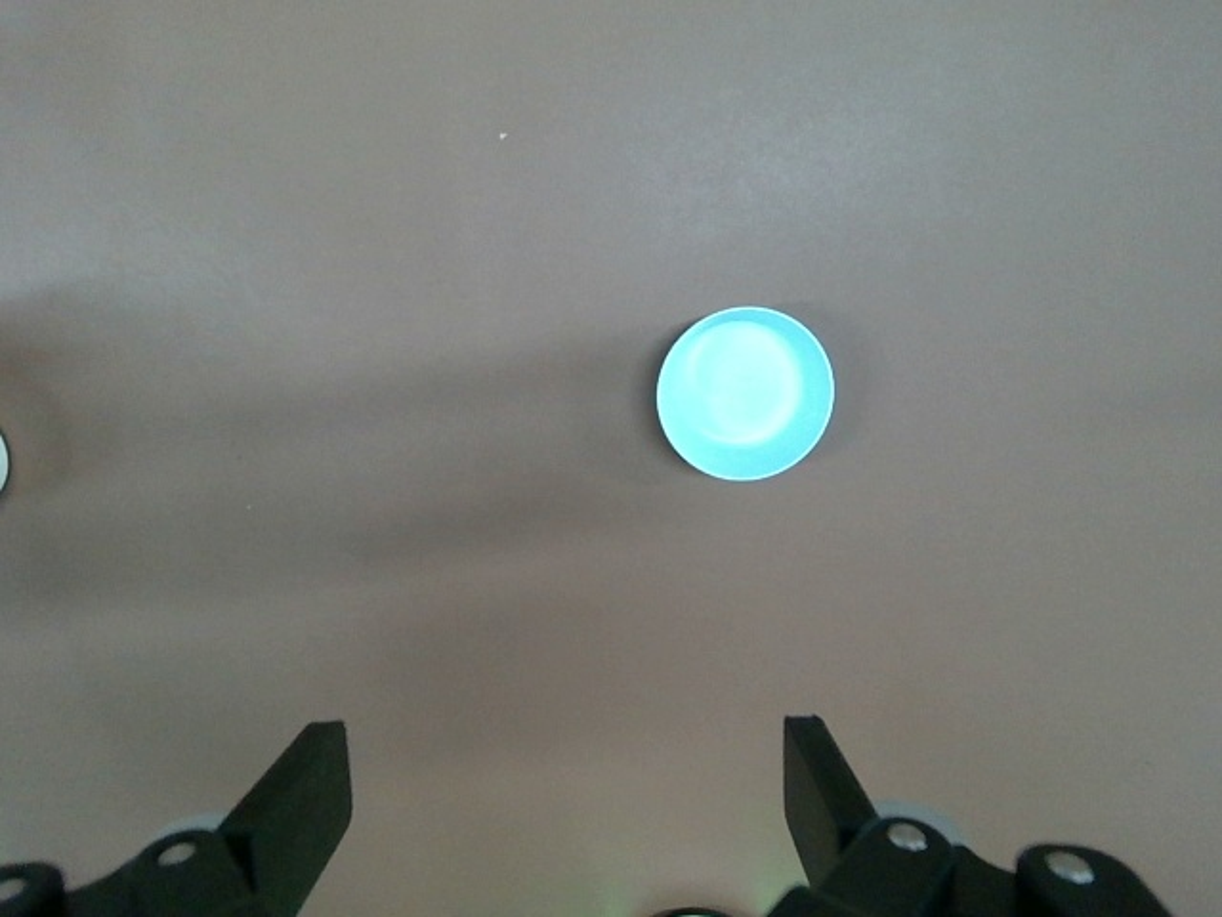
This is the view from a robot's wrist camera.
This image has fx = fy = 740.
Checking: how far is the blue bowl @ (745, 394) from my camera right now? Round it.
0.53 m
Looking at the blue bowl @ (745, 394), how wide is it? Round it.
0.12 m
